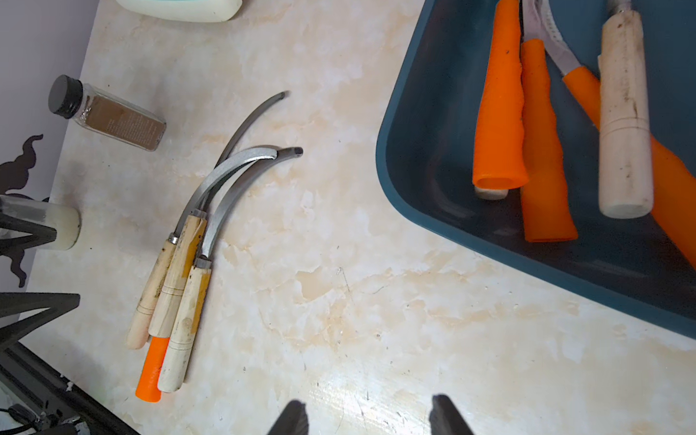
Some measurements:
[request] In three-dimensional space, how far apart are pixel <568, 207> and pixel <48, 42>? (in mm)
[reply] 817 mm
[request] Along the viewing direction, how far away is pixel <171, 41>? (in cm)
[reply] 51.0 cm
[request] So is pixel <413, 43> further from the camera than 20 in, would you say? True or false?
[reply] false
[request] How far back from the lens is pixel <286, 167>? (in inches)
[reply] 14.3 in
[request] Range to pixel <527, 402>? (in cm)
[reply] 21.9 cm
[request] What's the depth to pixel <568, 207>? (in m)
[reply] 0.225 m
